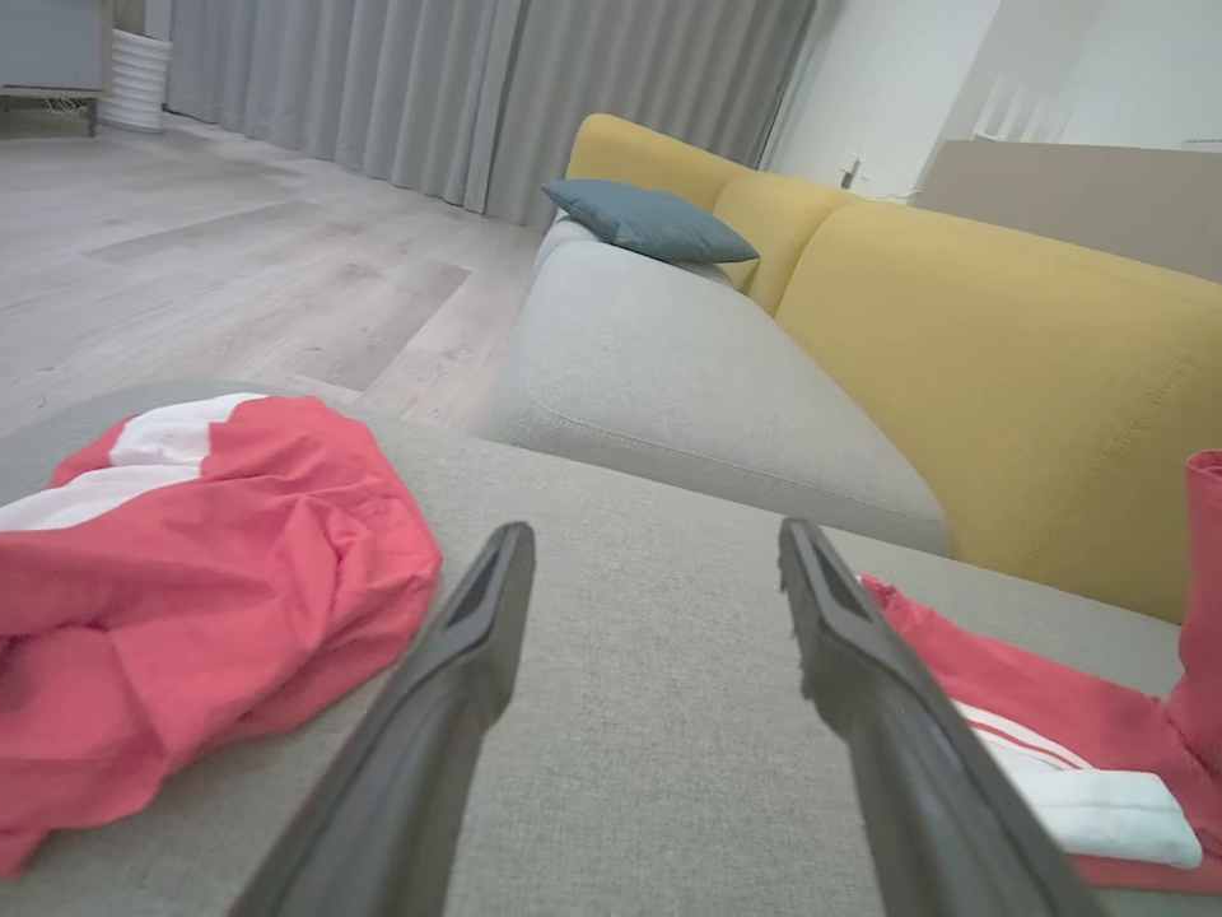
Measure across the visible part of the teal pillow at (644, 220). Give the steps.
Real size ≈ 64.6 cm
Edge pixels: (543, 188), (758, 256)
Size in pixels = √((758 − 543)² + (256 − 188)²) = 225 px
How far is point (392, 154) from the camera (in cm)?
324.6
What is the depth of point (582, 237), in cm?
163.5
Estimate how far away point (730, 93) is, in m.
3.306
